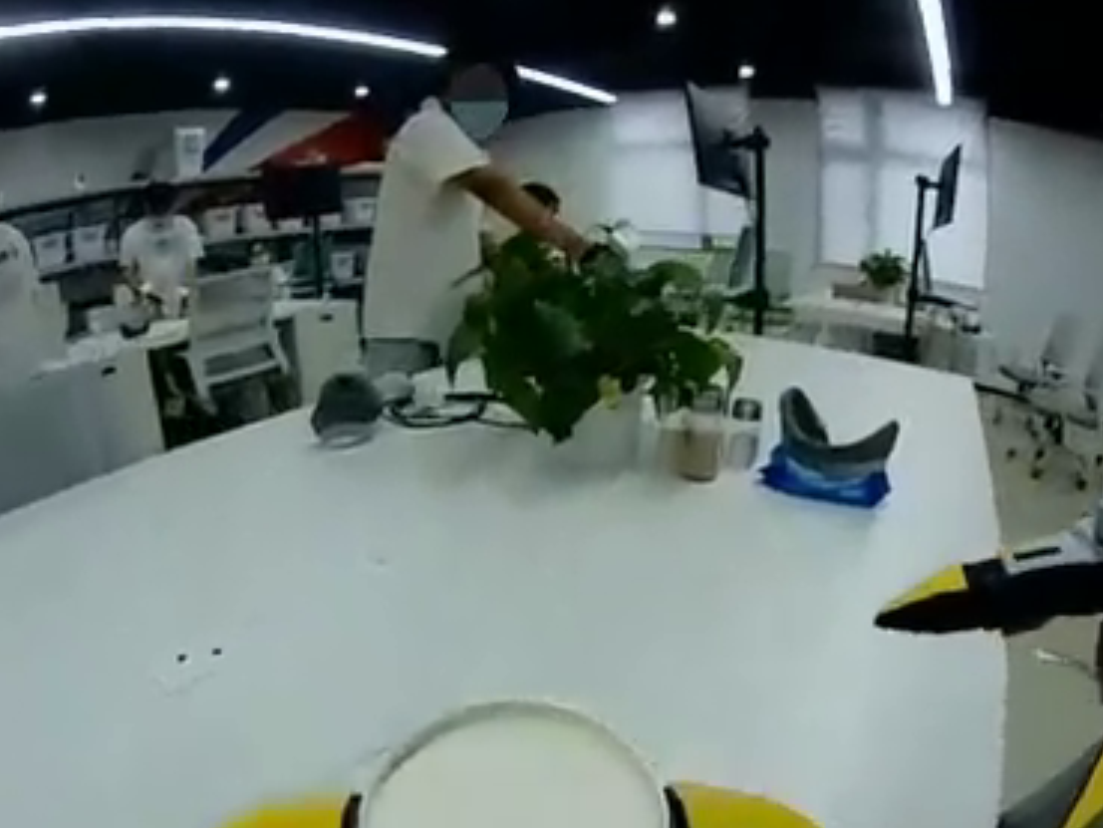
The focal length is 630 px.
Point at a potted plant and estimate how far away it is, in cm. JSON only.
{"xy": [599, 336], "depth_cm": 74.2}
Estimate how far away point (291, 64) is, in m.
4.36
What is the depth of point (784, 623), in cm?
52.0
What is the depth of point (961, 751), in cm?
34.7
